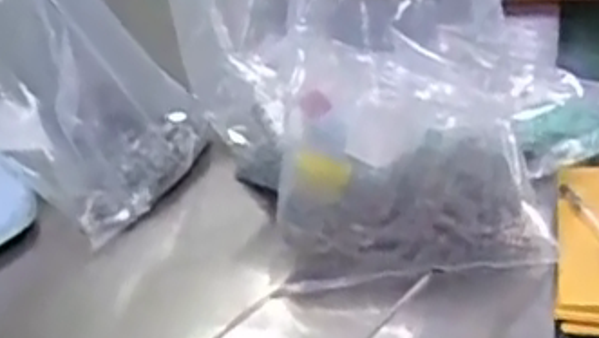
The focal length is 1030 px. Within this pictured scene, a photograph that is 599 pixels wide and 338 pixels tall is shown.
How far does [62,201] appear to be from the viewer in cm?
72.1

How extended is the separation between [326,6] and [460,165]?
0.226 meters

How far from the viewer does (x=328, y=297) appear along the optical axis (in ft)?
2.082

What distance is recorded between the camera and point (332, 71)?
2.412 feet

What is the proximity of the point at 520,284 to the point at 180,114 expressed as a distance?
0.301 metres

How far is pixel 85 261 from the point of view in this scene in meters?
0.734

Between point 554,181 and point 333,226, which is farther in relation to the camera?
point 554,181

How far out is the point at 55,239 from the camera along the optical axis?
732 millimetres

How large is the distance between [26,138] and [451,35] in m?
0.329

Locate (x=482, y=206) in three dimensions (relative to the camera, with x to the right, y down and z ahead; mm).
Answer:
(114, 24, 644)

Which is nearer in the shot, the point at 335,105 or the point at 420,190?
the point at 420,190

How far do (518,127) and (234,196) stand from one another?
22.1 centimetres

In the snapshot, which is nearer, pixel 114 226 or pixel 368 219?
pixel 368 219

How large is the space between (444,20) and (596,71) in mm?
306

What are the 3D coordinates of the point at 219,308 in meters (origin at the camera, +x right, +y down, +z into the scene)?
(-0.049, 0.086, 0.642)

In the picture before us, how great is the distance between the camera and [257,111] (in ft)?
2.385

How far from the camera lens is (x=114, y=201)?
72.1 centimetres

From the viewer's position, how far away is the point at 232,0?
941 mm

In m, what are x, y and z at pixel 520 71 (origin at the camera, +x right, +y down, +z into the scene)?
(0.194, -0.086, 0.904)

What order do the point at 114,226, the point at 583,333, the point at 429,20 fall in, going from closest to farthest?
the point at 583,333 → the point at 114,226 → the point at 429,20

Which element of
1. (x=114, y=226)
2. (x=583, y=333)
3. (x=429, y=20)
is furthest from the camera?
(x=429, y=20)

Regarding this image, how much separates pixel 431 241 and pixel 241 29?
339 mm

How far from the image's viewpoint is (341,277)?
0.628 metres
